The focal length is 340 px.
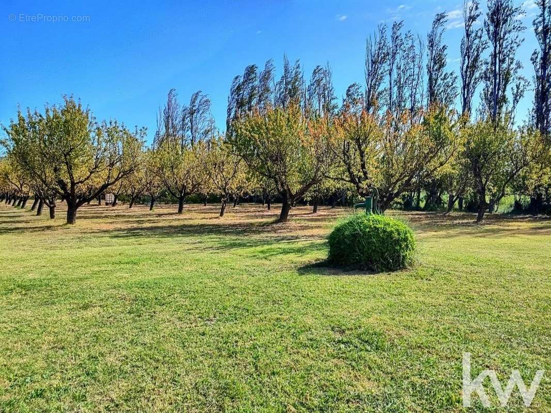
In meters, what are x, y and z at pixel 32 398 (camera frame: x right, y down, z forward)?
(-1.92, 1.52, 2.66)

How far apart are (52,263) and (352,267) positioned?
668cm

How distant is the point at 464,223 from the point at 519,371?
1790 cm

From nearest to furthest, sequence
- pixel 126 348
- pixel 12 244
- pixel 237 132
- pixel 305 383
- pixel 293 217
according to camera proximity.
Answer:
pixel 305 383 → pixel 126 348 → pixel 12 244 → pixel 237 132 → pixel 293 217

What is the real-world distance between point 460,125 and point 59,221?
22260 millimetres

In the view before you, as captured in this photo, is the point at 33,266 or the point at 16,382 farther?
the point at 33,266

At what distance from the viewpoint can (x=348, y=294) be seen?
5.08m

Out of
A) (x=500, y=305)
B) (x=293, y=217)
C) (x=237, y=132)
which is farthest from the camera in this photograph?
(x=293, y=217)

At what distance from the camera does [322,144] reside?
16672 mm

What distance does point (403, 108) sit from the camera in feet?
113

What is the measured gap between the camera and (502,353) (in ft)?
10.5

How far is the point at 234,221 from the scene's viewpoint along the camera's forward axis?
2014cm

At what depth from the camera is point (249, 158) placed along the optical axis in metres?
18.0

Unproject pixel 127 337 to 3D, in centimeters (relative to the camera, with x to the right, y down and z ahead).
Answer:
(-161, 143, 367)

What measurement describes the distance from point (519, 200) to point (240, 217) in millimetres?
22947

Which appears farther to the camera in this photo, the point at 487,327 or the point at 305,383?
the point at 487,327

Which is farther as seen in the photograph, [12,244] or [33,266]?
[12,244]

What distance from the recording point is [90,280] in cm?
607

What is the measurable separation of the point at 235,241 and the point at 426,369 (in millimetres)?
9294

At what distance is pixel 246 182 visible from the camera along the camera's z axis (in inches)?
1003

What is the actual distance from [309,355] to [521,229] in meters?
16.3

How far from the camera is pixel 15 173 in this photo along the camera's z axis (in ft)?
76.4

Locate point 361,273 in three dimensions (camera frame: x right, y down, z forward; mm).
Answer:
(1652, 1293, 6504)
